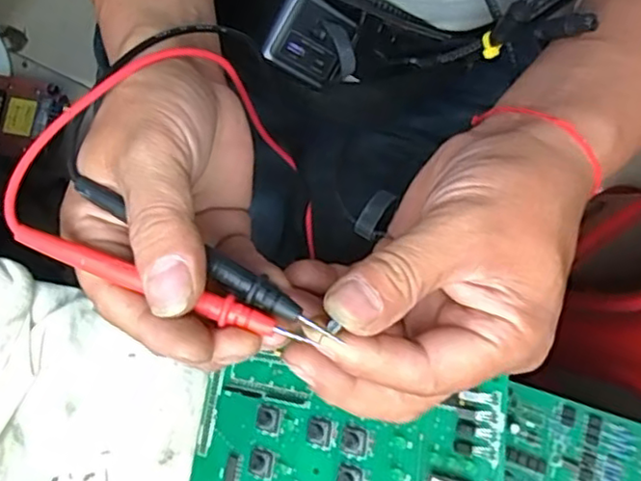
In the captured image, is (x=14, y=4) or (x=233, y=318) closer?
(x=233, y=318)

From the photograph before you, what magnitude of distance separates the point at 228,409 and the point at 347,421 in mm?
70

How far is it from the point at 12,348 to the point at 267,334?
0.687ft

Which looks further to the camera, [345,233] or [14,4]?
[14,4]

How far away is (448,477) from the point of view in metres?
0.33

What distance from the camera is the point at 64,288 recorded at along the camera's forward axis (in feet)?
1.29

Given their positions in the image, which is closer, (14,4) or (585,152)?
(585,152)

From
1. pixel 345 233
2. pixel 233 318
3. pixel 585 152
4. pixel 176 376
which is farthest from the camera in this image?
pixel 345 233

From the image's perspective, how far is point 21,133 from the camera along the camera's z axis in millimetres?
914

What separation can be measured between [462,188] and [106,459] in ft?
0.85

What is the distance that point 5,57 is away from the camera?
102.1cm

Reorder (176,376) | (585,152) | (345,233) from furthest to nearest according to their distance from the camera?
(345,233) > (176,376) > (585,152)

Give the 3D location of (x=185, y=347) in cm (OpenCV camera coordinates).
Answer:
(-4.4, 3.4, 20.9)

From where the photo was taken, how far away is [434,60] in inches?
15.92

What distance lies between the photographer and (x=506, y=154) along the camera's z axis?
0.27 metres

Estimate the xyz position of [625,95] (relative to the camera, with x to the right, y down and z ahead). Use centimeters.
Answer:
(12.9, -6.4, 29.7)

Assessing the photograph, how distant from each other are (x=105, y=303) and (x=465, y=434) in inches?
7.24

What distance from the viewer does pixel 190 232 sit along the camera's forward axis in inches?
8.68

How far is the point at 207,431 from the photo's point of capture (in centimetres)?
38.0

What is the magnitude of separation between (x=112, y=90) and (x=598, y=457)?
0.33 meters

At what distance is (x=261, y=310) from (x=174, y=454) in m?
0.20

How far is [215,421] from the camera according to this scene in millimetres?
379

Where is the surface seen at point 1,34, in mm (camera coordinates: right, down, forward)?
(-562, -360, 1024)
